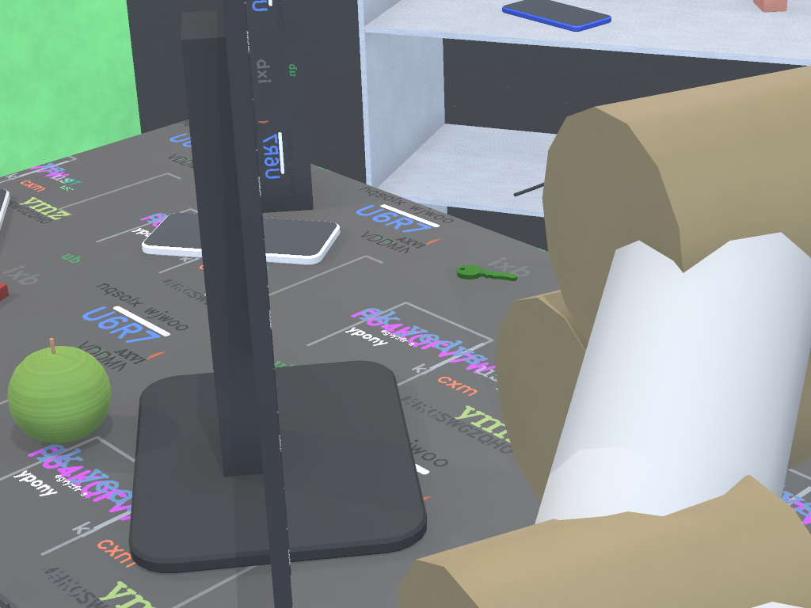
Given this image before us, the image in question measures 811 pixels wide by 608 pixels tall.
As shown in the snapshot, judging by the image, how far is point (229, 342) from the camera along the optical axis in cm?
91.9

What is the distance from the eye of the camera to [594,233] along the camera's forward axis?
654 mm

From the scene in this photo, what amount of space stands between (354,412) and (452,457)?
75mm

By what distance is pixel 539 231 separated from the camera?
286.4 cm

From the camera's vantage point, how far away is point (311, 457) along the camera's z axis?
0.97 m

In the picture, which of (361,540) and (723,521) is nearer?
(723,521)

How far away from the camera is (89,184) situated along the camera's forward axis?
1.43m

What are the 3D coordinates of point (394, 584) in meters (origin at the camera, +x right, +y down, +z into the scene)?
(-0.006, 0.153, 0.870)

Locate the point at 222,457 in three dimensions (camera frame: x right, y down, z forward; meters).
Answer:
(-0.109, 0.092, 0.951)

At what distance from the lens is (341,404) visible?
3.384ft

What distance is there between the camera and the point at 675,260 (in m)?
0.60

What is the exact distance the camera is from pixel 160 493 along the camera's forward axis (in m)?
0.94

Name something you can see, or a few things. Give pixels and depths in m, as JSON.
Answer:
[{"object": "monitor", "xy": [319, 404], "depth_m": 1.034}]

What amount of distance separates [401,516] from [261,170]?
1.645 ft

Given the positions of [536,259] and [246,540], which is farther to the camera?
[536,259]

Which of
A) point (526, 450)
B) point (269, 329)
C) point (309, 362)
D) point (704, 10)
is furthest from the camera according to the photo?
point (704, 10)

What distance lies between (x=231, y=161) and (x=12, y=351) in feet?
1.13

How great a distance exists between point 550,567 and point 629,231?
0.17 meters
